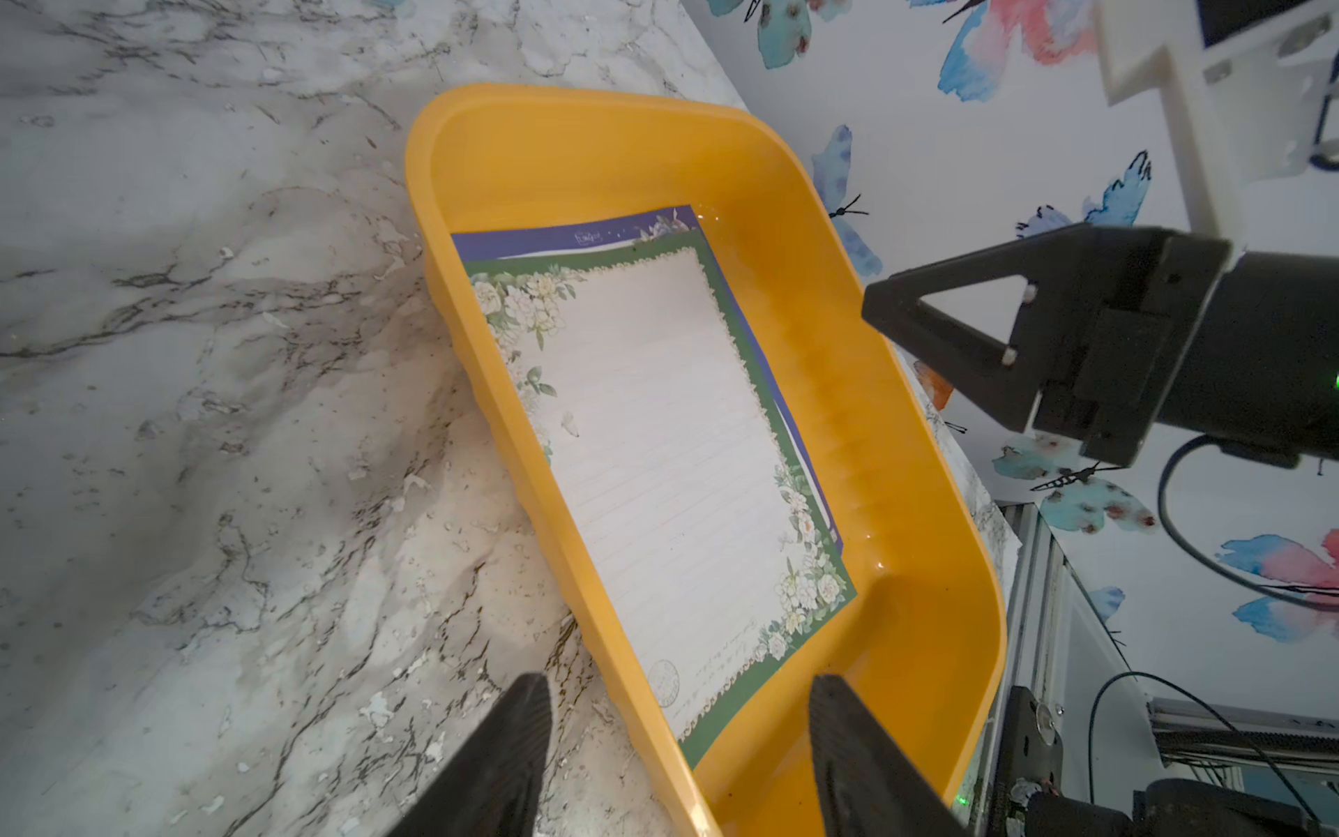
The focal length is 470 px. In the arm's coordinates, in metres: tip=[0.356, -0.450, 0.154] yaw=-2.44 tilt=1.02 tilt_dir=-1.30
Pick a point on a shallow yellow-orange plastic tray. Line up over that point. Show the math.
Shallow yellow-orange plastic tray: at (518, 158)
Going straight down, the gripper lands at: (503, 671)
Offset right in the picture ≈ -0.036 m (as if seen from straight overhead; perspective puts the point's pixel right of the landing spot)
Offset up in the picture ≈ 0.194 m
Picture right, in the arm's axes = (cos(yaw), sin(yaw)) = (cos(-2.44), sin(-2.44)) = (-0.764, -0.645)
Picture up, in the arm's axes = (-sin(yaw), cos(yaw)) = (0.645, -0.764)
Move = offset right × picture right + offset up × picture up = -0.036 × (-0.764, -0.645) + 0.194 × (0.645, -0.764) = (0.153, -0.125) m
Goal = tip + move = (0.356, -0.450) + (0.153, -0.125) = (0.509, -0.575) m
Length of the move = √(0.153² + (-0.125)²) = 0.198 m
Lined up already (within 0.02 m)? 0.198 ≥ 0.02, so no
